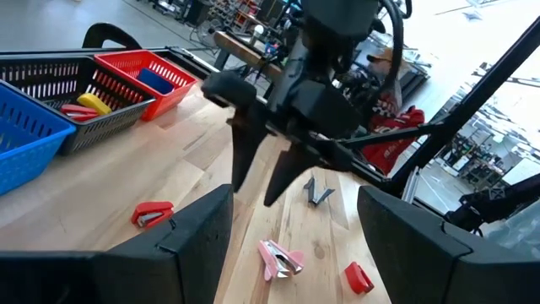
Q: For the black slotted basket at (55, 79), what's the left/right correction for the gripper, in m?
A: Left 0.280 m.
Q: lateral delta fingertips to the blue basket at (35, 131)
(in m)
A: Left 0.231 m.
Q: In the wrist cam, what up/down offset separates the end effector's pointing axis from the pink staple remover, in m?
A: Down 0.169 m.
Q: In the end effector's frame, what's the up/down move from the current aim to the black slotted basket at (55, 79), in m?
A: Up 0.029 m.
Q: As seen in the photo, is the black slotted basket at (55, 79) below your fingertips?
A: No.
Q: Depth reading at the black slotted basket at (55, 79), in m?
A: About 0.335 m.
